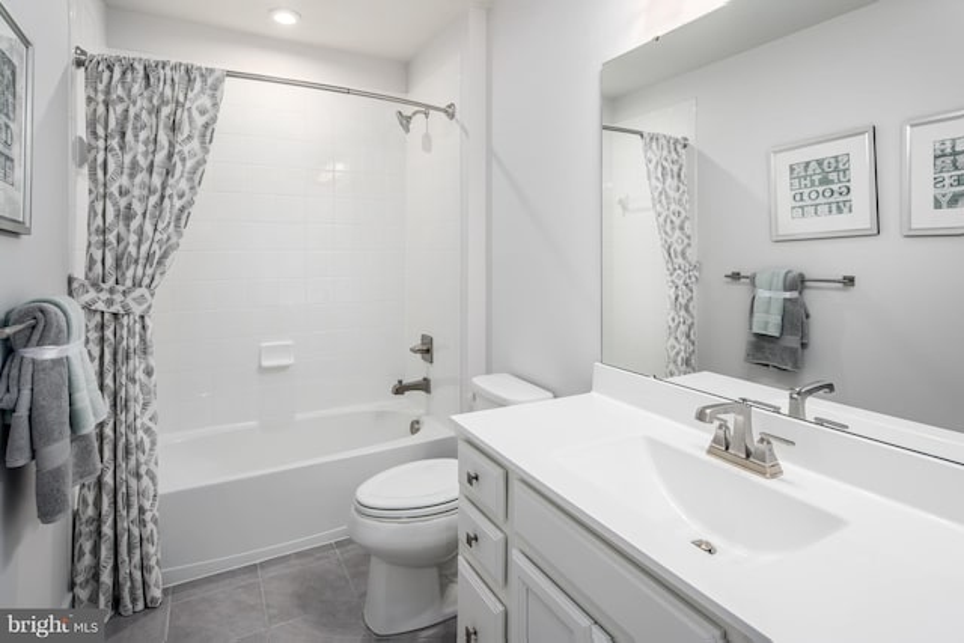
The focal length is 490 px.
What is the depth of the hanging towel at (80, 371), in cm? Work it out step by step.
Edges: (47, 297), (81, 435)
Actual size ≈ 37.8 cm
Apparent size = √((81 − 47)² + (435 − 297)²) = 142 px
Distance from the camera = focal length × actual size ÷ apparent size = 490 × 37.8 ÷ 142 = 130.4 cm
